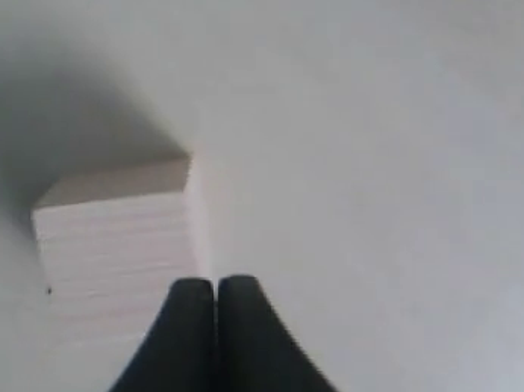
**Question:** A vertical line starts at the photo's centre and slides sideways. To cross the loose cube at (118, 248) before reaching a side edge, which way should it slide, right or left?
[A] left
[B] right
**Answer:** [A]

**Question:** To put the loose cube at (118, 248) dead centre, is aiming the camera a bit more to the right the correct fix?
[A] yes
[B] no
**Answer:** [B]

